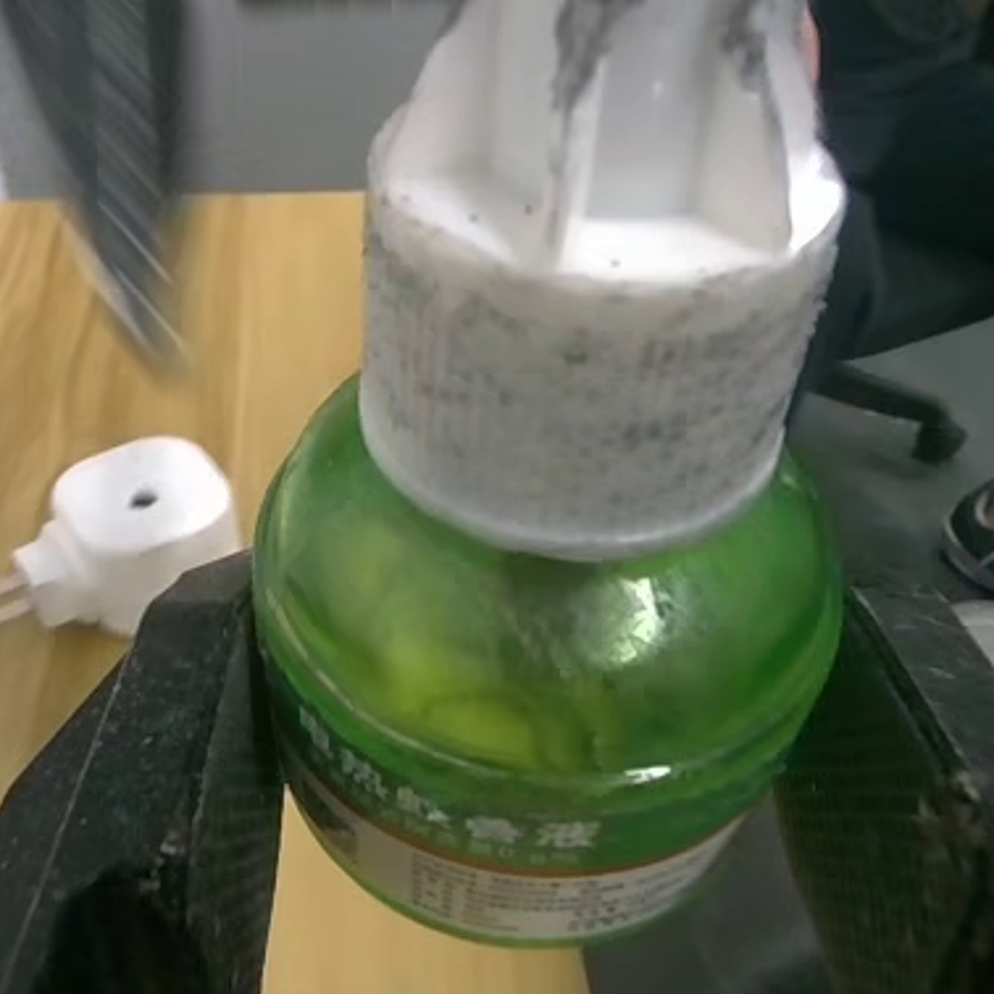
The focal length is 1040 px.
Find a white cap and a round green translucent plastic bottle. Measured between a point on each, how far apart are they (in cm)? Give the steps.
White cap: pixel (606, 195), depth ≈ 5.2 cm
Round green translucent plastic bottle: pixel (529, 742), depth ≈ 6.1 cm
Gap across the image ≈ 3.0 cm
Depth gap = 6.1 - 5.2 = 0.9 cm
Straight-line distance = √(gap across the image² + depth gap²) = √(3.0² + 0.9²) = 3.1 cm
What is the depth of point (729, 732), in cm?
6.4
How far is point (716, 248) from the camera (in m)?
0.052
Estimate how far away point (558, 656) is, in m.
0.061
